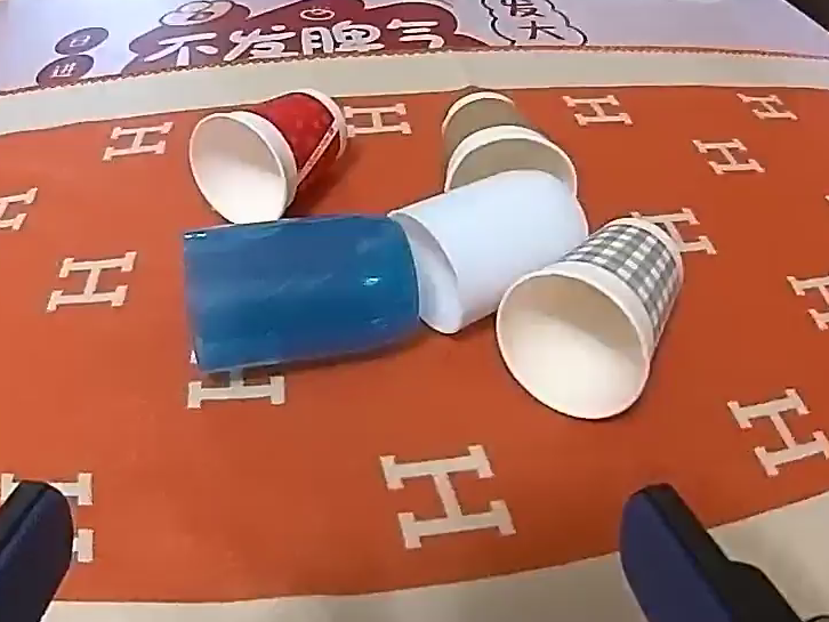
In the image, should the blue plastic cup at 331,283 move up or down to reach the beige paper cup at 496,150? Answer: up
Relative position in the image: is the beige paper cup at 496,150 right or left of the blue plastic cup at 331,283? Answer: right
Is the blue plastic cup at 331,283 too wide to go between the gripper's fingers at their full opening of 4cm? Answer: yep
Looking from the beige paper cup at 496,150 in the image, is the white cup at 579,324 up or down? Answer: down
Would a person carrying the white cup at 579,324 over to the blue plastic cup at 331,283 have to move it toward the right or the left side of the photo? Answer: left
